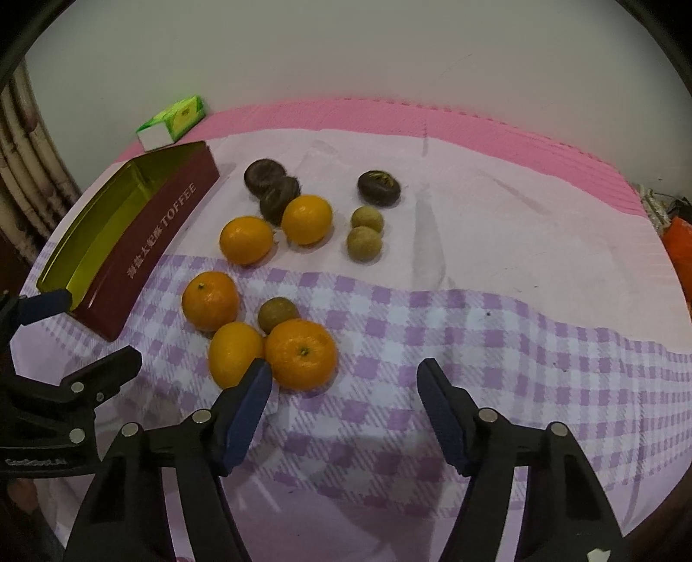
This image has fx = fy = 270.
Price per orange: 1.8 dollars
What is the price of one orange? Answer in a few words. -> 1.8 dollars
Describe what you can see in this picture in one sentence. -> Black gripper fingers reach over a cloth-covered table holding several orange fruits, some small greenish-brown round items, dark wrinkled items and an open box with a gold-coloured inside.
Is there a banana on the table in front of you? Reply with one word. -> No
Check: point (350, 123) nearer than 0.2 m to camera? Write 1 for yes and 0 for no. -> 0
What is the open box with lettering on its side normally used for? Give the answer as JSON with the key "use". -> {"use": "holding toffee sweets"}
